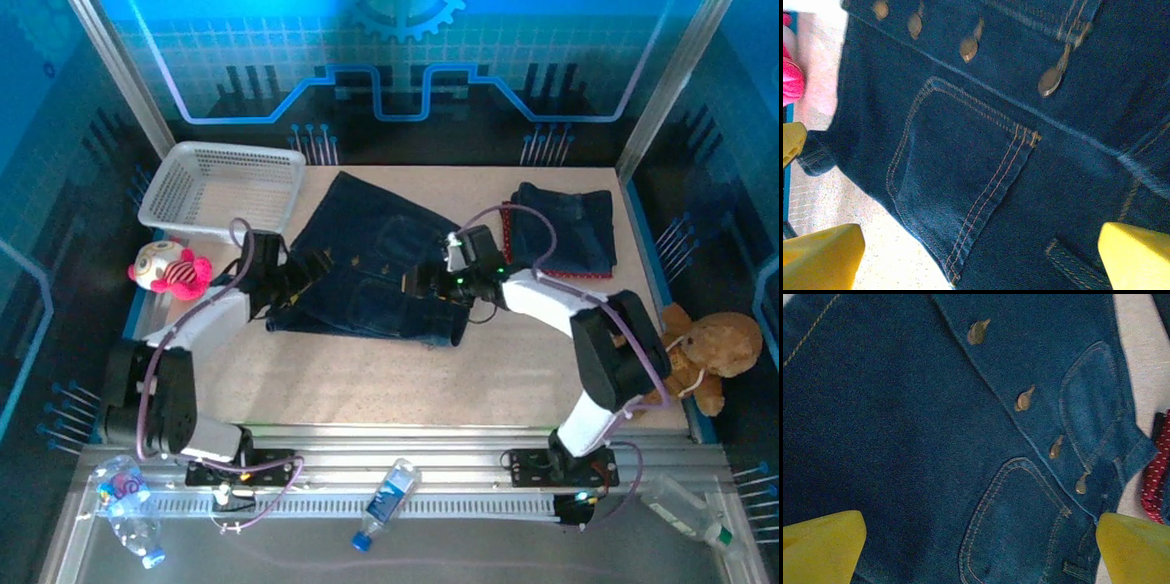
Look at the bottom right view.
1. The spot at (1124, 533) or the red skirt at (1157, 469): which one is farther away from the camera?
red skirt at (1157, 469)
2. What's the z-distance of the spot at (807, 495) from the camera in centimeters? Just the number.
12.9
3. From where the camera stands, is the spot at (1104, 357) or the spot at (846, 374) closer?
spot at (846, 374)
